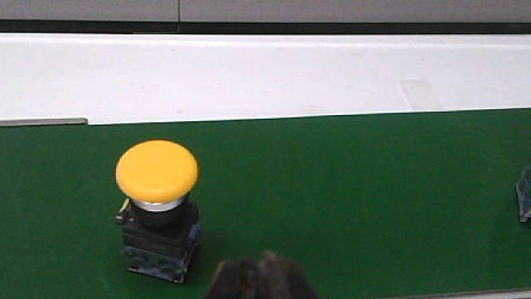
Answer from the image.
Query: How wide is the yellow button at x=158, y=170 where the fingers would close on it? (Unit: cm)
Result: 3.9cm.
Query: Kindly provide the distance between the yellow button at x=158, y=170 and the green conveyor belt at x=390, y=205. (Unit: cm)
Result: 15.9cm.
Query: The green conveyor belt or the yellow button at x=158, y=170: which one is nearer the camera?
Result: The yellow button.
